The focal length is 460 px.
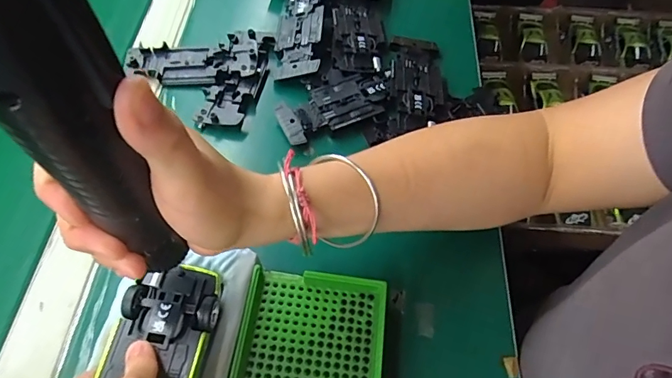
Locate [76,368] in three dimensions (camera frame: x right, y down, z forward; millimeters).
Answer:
(-169, 117, 295)

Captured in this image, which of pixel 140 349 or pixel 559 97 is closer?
pixel 140 349

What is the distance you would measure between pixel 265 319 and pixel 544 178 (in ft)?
0.684

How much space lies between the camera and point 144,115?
0.490 ft

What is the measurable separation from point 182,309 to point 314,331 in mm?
86

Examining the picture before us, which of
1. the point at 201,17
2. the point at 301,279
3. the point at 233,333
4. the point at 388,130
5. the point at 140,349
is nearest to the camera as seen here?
the point at 140,349

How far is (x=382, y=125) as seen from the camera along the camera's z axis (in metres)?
0.403

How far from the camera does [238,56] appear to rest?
437 millimetres

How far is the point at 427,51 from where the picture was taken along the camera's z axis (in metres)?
0.450

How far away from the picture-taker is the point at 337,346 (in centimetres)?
29.7

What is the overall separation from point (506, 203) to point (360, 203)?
0.374 ft

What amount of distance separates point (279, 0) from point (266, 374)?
0.395m

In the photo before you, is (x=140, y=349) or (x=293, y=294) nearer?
(x=140, y=349)

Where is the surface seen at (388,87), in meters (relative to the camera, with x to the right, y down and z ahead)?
(0.047, -0.091, 0.418)

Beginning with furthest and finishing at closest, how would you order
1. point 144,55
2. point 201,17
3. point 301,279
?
point 201,17
point 144,55
point 301,279

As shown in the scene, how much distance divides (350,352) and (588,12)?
2.594ft

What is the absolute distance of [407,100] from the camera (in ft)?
1.332

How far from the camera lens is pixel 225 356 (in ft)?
0.924

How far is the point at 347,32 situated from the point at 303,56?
5.5 cm

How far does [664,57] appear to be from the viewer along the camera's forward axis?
0.782 m

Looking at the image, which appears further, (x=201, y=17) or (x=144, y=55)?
(x=201, y=17)

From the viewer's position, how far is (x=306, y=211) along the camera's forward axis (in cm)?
23.9

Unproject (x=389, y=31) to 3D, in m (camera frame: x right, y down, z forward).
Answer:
(0.055, -0.163, 0.484)
